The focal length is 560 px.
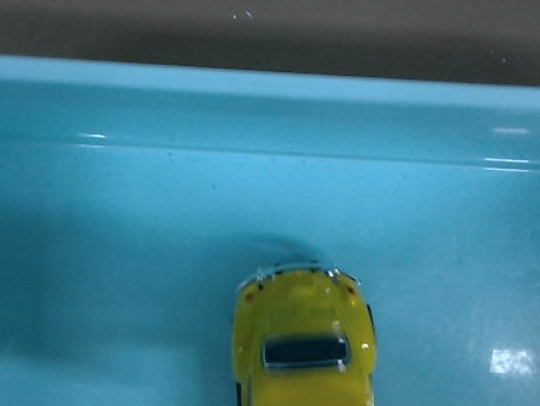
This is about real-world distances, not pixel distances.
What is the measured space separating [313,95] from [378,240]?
0.078 m

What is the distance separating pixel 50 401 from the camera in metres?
0.207

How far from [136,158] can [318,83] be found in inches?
3.38

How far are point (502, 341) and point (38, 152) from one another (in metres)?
0.182

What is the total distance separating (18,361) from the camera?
0.676 feet

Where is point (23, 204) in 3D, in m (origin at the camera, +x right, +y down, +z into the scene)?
(-0.089, 0.001, 0.204)

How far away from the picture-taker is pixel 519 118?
0.510 feet

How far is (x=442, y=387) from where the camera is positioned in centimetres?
20.8

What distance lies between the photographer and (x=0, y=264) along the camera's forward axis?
205 millimetres

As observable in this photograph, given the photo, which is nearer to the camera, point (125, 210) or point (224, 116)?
point (224, 116)

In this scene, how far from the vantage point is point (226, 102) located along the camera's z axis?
153 mm

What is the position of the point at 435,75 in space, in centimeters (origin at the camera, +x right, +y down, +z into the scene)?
(6.1, -4.7, 20.6)

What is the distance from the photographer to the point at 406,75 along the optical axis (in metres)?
0.206

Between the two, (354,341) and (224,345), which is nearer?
(354,341)

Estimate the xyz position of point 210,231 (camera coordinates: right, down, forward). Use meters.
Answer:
(-0.021, 0.010, 0.205)

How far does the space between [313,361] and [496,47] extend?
133 mm

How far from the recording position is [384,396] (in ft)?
0.682

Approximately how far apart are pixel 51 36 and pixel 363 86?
0.122m

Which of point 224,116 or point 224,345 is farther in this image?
point 224,345

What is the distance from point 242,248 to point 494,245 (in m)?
0.092

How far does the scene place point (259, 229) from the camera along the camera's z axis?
20.5 centimetres
